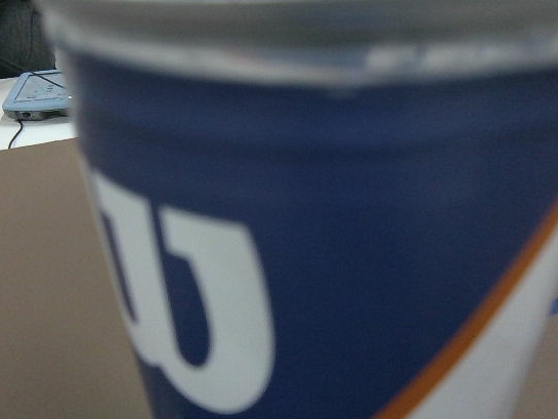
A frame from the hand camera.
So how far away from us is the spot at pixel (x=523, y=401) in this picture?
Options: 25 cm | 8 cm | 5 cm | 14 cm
25 cm
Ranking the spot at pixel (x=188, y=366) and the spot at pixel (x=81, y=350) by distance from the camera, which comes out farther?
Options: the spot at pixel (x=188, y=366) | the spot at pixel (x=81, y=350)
the spot at pixel (x=81, y=350)
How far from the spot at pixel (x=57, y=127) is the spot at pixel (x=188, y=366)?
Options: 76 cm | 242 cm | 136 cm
76 cm
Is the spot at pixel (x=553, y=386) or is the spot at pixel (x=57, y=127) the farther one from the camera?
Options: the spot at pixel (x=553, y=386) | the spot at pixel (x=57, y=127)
the spot at pixel (x=57, y=127)
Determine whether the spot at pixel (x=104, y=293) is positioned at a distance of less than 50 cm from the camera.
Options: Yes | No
Yes
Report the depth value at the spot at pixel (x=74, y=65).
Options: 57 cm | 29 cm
29 cm
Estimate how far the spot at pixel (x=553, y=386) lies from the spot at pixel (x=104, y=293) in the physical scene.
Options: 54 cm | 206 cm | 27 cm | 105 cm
27 cm
